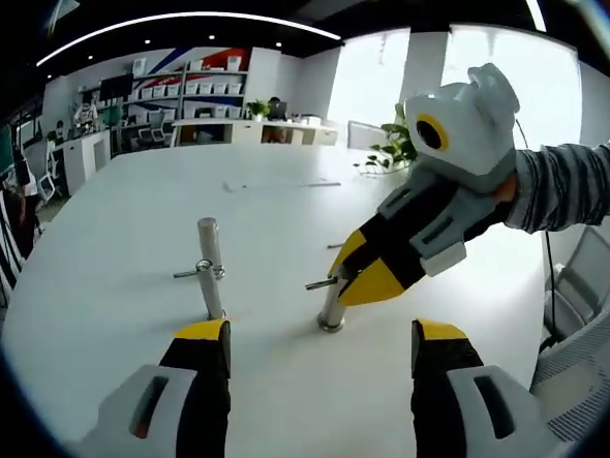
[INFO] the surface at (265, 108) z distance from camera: 2.90 m.
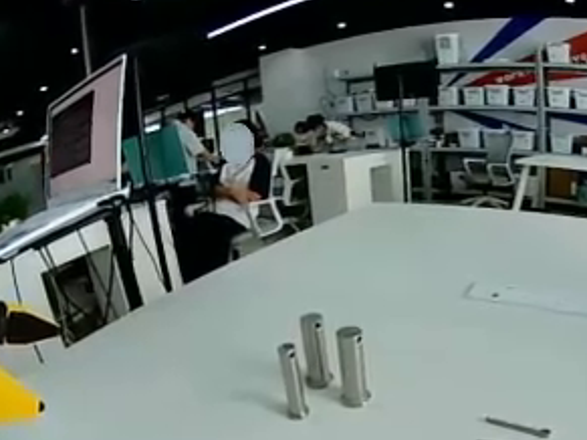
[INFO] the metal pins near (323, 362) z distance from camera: 0.35 m.
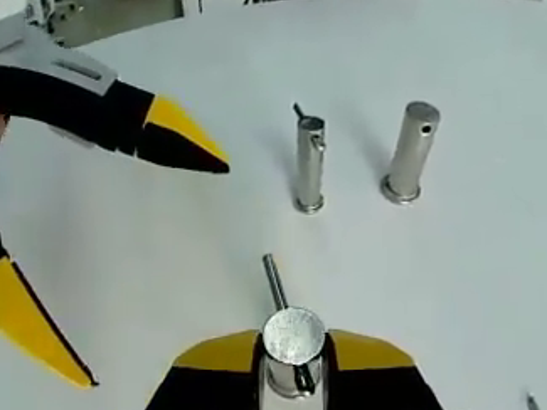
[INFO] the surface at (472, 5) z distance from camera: 0.47 m.
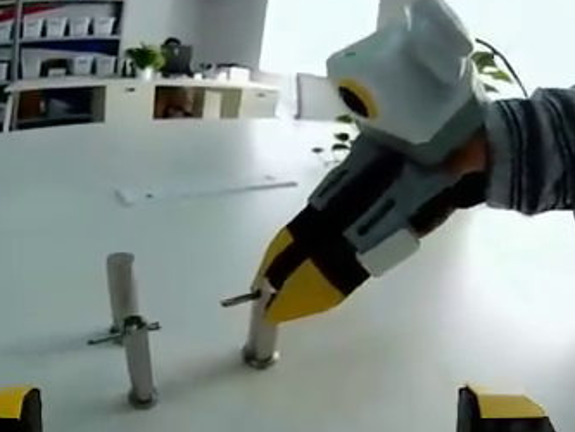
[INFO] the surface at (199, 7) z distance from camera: 4.86 m.
